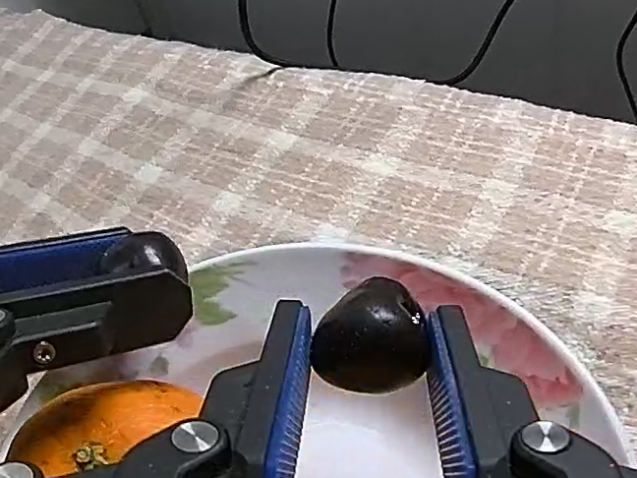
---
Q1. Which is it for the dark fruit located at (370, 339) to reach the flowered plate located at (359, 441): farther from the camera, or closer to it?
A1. farther

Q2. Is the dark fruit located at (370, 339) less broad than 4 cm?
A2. yes

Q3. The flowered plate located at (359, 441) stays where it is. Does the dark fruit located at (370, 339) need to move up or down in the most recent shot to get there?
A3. down

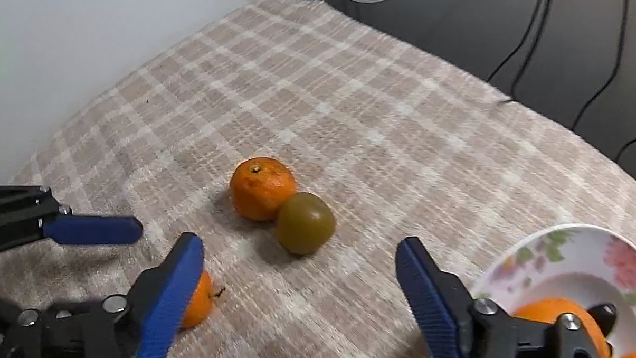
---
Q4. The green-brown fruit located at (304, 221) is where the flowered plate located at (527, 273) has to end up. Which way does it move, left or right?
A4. left

